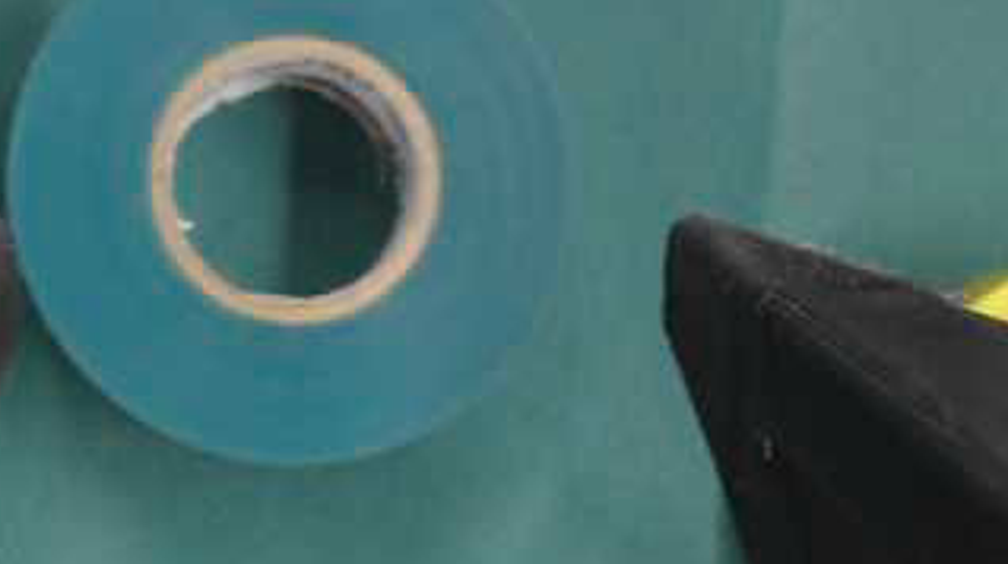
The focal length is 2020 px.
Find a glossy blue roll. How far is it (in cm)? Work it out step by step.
Position in the image: (236, 384)
Opposite edges: (11, 185), (562, 185)
Size in the image = 562 - 11 = 551 px
Physical size ≈ 7.1 cm
Distance from the camera = focal length * physical size / size in the image = 2020 * 7.1 / 551 = 26.0 cm
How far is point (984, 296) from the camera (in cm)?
26.5
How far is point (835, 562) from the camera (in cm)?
13.4
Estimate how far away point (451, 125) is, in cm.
26.0
